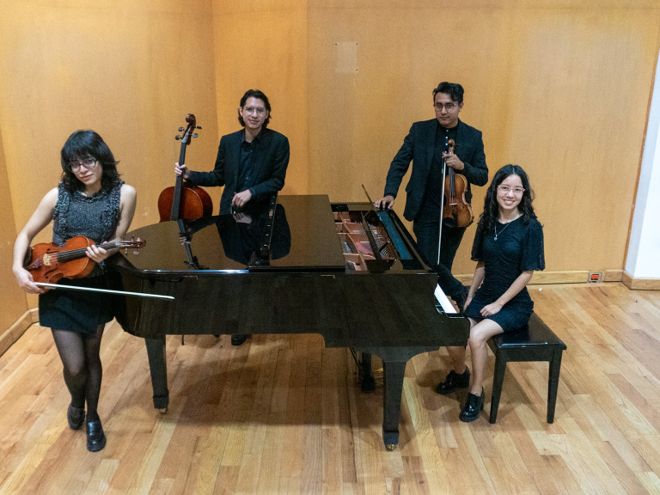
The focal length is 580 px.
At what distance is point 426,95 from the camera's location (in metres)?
3.91

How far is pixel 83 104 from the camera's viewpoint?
3468 mm

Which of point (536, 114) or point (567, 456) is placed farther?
point (536, 114)

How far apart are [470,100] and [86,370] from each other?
289 centimetres

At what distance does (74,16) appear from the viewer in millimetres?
3335

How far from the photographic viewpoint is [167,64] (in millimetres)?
3885

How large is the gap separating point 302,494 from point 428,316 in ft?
2.70

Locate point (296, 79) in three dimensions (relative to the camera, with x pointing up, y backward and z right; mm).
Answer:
(1135, -3931, -226)

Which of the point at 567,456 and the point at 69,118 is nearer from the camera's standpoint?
the point at 567,456

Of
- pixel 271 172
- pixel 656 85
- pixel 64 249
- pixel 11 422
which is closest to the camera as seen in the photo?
pixel 64 249

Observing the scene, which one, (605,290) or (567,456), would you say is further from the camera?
(605,290)

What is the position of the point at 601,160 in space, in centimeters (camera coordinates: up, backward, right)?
(60, -411, 187)

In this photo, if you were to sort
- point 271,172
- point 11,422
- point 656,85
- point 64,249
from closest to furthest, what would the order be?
point 64,249 < point 11,422 < point 271,172 < point 656,85

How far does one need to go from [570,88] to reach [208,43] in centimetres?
246

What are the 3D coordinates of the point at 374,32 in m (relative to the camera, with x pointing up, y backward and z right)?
(1.39, -3.79, 0.28)

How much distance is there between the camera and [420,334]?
85.2 inches

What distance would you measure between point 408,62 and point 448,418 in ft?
7.57

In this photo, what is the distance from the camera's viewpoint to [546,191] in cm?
414

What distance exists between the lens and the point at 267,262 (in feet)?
6.99

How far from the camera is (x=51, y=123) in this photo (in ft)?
11.0

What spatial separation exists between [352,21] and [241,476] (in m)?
2.83

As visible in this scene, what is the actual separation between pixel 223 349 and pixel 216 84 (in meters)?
1.90

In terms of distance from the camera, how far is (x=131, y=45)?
3664 millimetres
